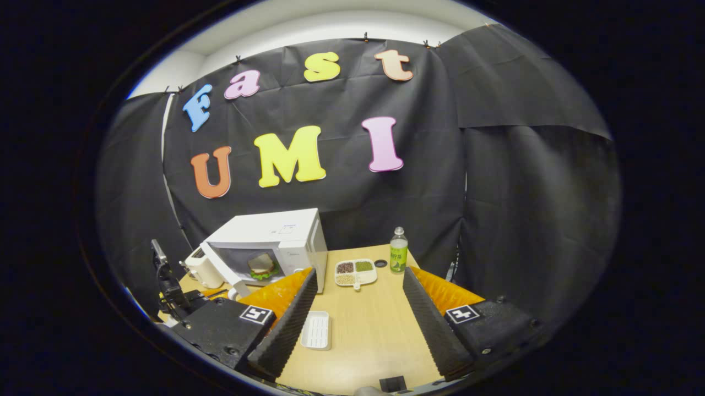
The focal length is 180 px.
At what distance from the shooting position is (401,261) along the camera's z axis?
1.874 ft

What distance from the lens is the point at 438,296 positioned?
89mm

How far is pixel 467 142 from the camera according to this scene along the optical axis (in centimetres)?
71.2

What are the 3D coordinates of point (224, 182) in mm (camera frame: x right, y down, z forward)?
(-745, -129, 803)

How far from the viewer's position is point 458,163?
2.547 ft

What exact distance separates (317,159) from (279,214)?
0.354 metres

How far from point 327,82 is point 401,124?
46.6 cm

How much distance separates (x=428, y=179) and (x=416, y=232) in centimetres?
33.7

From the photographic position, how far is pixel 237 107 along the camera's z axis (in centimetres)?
68.0

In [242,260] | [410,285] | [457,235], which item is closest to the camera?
[410,285]

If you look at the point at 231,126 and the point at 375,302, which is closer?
the point at 375,302

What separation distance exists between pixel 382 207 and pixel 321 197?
0.316 metres

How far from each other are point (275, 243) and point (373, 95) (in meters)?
0.860

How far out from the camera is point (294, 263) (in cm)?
47.0

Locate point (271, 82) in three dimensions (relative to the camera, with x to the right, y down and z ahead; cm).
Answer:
(-45.8, -75.1, 66.7)

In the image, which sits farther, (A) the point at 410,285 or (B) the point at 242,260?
(B) the point at 242,260

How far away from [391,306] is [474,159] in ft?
2.647

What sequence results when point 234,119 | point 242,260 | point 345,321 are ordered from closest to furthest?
point 345,321, point 242,260, point 234,119

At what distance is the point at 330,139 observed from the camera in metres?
0.813

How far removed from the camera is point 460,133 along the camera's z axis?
73.4 centimetres

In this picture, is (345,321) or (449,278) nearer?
(345,321)

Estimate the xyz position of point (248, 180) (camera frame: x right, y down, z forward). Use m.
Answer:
(-0.572, -0.135, 0.818)

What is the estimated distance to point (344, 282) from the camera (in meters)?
0.581
